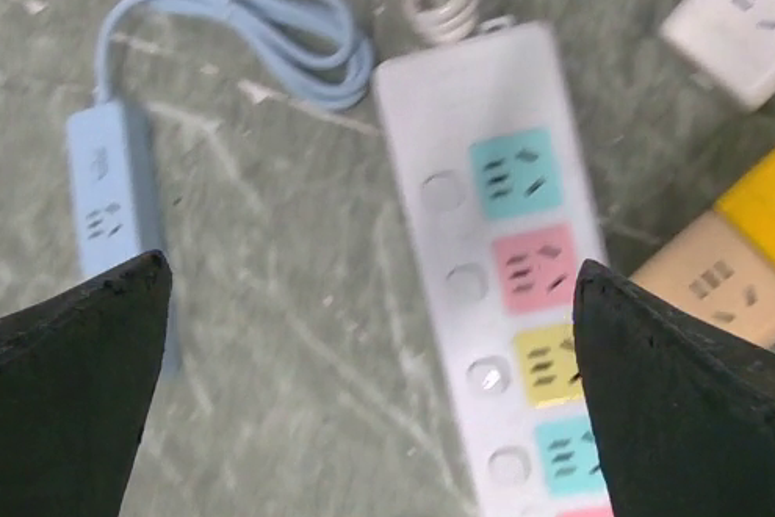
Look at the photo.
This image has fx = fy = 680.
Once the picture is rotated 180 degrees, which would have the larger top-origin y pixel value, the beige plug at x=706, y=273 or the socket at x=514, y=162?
the socket
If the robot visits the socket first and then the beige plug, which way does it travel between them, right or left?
right
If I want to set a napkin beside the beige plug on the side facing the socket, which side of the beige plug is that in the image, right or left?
left
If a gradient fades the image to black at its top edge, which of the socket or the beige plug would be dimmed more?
the socket
